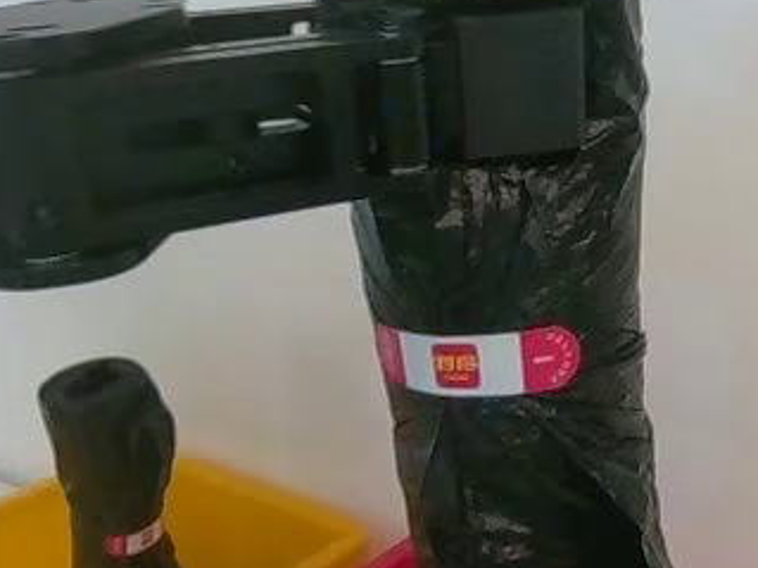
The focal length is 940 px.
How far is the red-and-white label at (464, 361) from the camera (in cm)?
14.6
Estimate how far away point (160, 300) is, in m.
0.517
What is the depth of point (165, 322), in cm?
52.1
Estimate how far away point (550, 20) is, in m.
0.132
